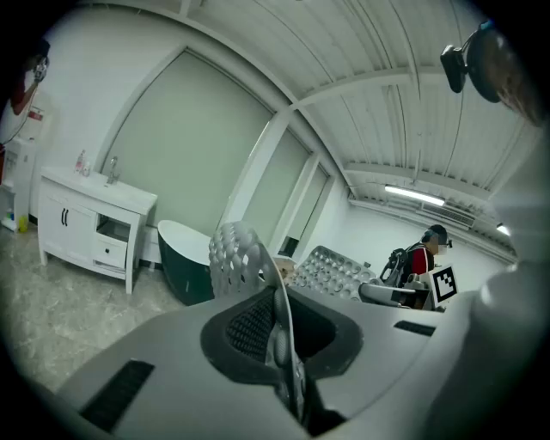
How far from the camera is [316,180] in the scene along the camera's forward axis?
2755 millimetres

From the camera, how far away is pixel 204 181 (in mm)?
1411

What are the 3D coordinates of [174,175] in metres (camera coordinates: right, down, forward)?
(-1.112, -0.501, 1.184)

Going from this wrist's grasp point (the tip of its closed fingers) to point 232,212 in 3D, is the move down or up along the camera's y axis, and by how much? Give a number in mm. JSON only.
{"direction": "up", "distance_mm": 159}

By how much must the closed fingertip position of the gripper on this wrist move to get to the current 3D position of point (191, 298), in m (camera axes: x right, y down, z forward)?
(-0.729, 0.615, 0.789)

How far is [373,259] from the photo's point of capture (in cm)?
297.6

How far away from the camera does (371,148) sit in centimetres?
183.5

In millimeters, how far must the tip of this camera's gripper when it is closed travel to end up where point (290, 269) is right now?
1793

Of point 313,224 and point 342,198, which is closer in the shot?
point 313,224

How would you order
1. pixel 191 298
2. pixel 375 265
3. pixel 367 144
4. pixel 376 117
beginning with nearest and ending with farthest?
1. pixel 191 298
2. pixel 376 117
3. pixel 367 144
4. pixel 375 265

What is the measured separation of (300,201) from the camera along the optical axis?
2.284 meters

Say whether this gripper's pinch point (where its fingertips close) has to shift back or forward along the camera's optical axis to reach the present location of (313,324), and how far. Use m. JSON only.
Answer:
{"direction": "back", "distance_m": 0.042}

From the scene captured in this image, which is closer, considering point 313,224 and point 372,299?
point 372,299

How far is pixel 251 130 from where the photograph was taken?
1552 millimetres

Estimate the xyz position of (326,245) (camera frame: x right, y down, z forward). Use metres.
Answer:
(1.412, 0.682, 3.438)

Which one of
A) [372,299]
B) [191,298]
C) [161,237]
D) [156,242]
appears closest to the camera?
[372,299]

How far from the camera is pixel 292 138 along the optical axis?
2.000 m

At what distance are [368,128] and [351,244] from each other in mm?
3006

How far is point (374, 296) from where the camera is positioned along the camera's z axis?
0.180m

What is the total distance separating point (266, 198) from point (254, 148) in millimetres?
786

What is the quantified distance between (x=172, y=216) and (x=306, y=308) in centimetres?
172.1

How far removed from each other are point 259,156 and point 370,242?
3583 mm

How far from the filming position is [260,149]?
159.1 cm

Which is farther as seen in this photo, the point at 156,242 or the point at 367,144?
the point at 367,144

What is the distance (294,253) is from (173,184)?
2648 mm

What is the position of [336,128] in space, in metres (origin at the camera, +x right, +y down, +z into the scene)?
(1.043, -1.583, 1.820)

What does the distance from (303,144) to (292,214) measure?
52.06 inches
